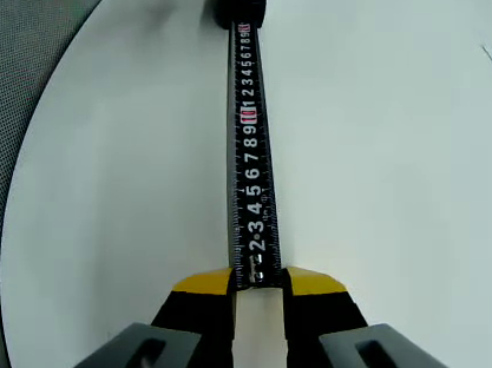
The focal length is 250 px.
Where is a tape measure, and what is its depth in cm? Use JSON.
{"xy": [255, 238], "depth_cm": 11.9}
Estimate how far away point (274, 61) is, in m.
0.197
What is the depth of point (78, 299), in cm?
11.4
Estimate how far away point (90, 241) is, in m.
0.133
